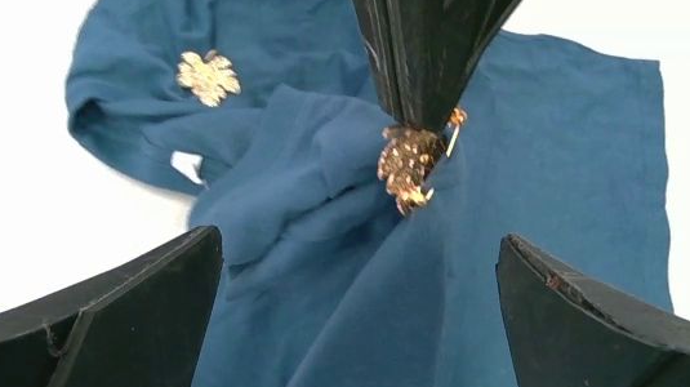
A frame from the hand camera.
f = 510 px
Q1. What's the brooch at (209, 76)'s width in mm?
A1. roughly 41 mm

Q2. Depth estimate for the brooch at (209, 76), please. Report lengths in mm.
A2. Its depth is about 338 mm.

